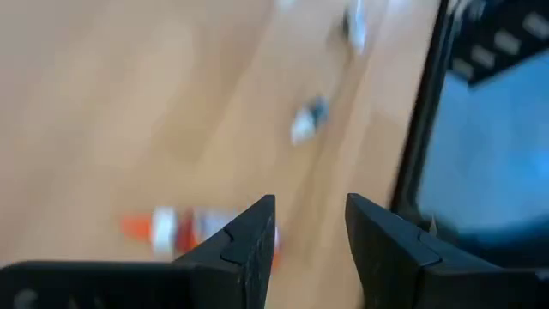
Which of the red-orange bottle @ (171,231) and pixel (250,172) is at the greater distance from the camera?
Pixel (250,172) is the more distant one.

Between pixel (381,195) and pixel (121,201), what's closest to the camera?
Looks like pixel (121,201).

What's the as-the-crow-flies distance from pixel (69,131) to the red-orange bottle @ (171,231)?
They're about 121 millimeters apart.

Which sits further from the lens, pixel (69,131) or pixel (387,239)?
The farther one is pixel (69,131).

camera to pixel (280,227) distance pls
252 millimeters from the camera.

